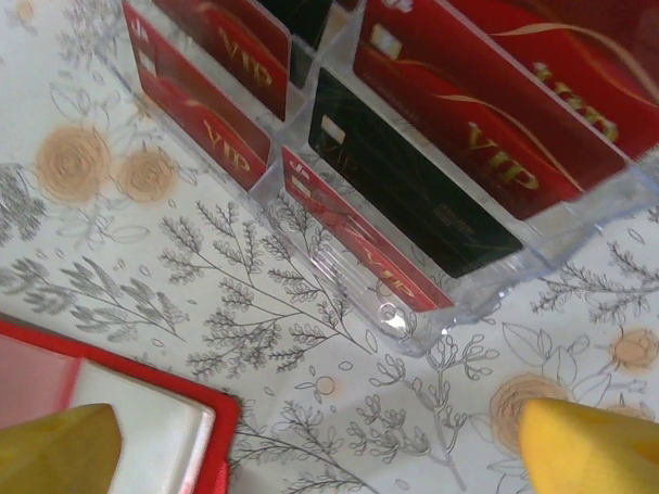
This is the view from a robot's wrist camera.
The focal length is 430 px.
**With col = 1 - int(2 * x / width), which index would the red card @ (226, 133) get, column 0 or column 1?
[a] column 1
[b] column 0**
[a] column 1

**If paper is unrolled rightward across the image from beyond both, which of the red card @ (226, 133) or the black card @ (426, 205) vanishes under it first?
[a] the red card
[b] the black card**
[a] the red card

